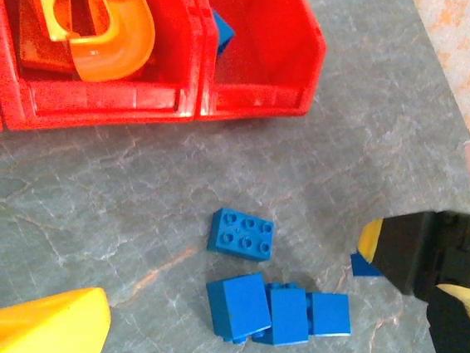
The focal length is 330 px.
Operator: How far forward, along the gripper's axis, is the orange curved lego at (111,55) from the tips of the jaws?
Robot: 17.8 cm.
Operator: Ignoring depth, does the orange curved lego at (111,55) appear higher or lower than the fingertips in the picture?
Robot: Higher.
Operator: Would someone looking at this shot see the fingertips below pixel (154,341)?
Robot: No.
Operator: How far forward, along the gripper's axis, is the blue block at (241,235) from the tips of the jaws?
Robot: 14.3 cm.
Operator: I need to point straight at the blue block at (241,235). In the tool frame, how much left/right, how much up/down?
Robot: 1.9 cm left / 7.7 cm down.
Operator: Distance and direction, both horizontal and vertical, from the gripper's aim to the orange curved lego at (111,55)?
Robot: 11.1 cm left / 5.3 cm up.
